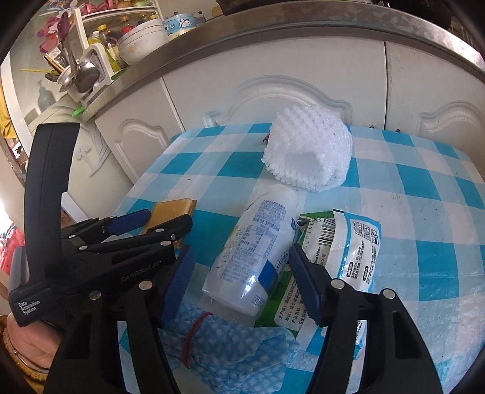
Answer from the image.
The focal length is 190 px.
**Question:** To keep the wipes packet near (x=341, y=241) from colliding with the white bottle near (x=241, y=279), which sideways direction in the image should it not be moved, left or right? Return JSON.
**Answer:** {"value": "left"}

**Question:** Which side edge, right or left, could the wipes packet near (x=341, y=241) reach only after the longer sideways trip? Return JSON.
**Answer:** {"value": "left"}

